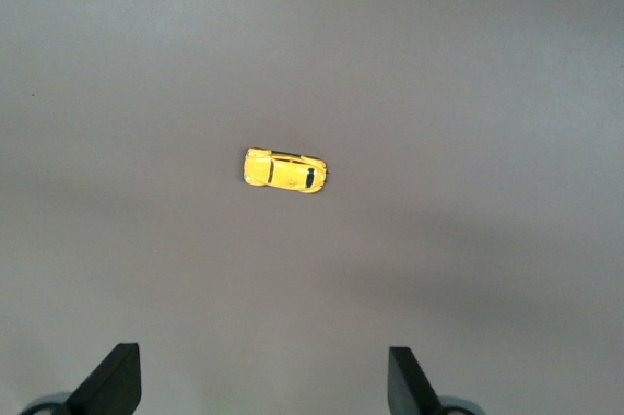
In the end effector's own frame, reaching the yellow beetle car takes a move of 6 millimetres to the right, 54 millimetres up and 377 millimetres forward.
